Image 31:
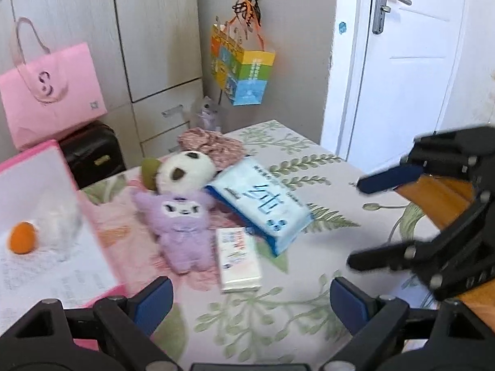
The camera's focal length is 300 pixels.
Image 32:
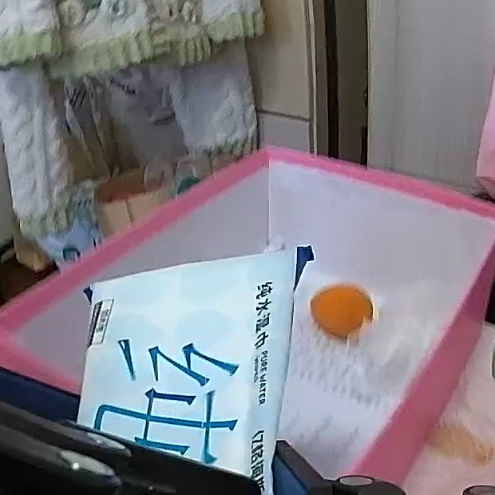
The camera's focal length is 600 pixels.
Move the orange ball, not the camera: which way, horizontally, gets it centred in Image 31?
right
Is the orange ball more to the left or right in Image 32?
right
